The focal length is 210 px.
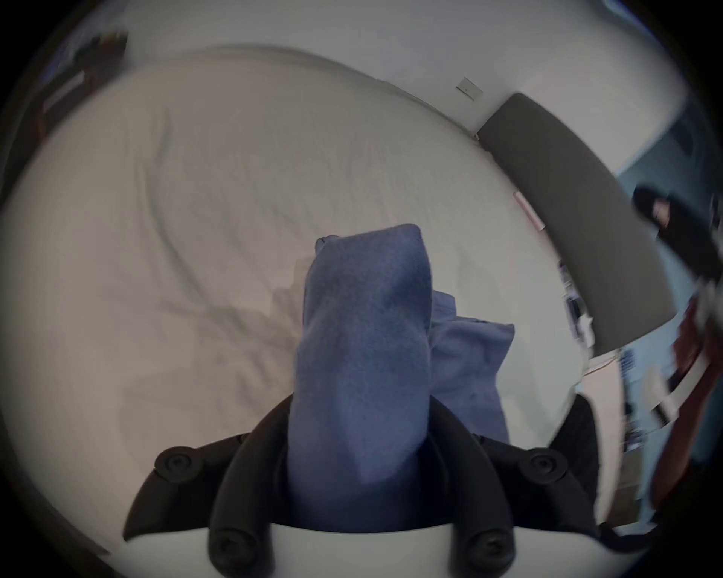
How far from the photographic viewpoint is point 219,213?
0.15 m

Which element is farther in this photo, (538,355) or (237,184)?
(538,355)

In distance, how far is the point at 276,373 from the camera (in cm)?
12.8

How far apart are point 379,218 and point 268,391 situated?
0.675 ft

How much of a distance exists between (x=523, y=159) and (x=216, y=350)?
143.8cm

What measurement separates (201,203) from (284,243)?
9.4cm

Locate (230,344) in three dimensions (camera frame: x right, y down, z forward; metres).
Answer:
(-0.088, 0.036, 0.123)

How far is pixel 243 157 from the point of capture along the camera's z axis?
7.51 inches

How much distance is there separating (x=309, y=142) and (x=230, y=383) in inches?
11.90

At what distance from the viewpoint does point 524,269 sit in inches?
15.53

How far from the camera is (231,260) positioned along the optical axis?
0.15 m

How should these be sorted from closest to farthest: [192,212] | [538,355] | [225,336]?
1. [225,336]
2. [192,212]
3. [538,355]

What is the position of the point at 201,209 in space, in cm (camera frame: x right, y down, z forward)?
(-14.5, -7.3, 14.9)

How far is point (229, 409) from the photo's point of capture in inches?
4.14

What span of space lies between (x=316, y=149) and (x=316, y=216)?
0.13m

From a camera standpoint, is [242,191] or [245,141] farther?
[245,141]

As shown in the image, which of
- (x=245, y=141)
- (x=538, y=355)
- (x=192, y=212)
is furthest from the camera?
(x=538, y=355)

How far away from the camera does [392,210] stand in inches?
10.03

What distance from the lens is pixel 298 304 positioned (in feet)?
0.52

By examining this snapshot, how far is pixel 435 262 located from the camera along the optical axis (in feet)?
0.81

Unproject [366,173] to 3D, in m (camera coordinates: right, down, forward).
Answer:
(0.006, -0.161, 0.268)

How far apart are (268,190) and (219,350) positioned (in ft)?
0.51

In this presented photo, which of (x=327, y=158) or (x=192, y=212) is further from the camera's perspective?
(x=327, y=158)
